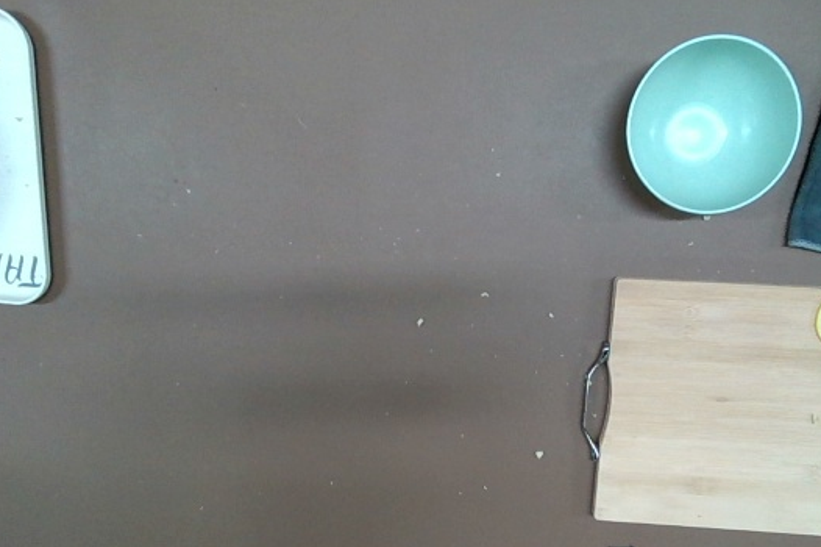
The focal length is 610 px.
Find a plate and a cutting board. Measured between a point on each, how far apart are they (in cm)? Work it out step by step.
Plate: pixel (7, 210), depth: about 57.1 cm
Cutting board: pixel (739, 422), depth: about 55.1 cm
Offset in the image plane: about 71.7 cm
Depth offset = 57.1 - 55.1 = 2.0 cm
Distance = sqrt(offset in the image plane^2 + depth offset^2) = sqrt(71.7^2 + 2.0^2) = 71.7 cm
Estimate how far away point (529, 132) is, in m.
0.523
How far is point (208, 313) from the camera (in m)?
0.579
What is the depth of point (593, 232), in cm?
53.6
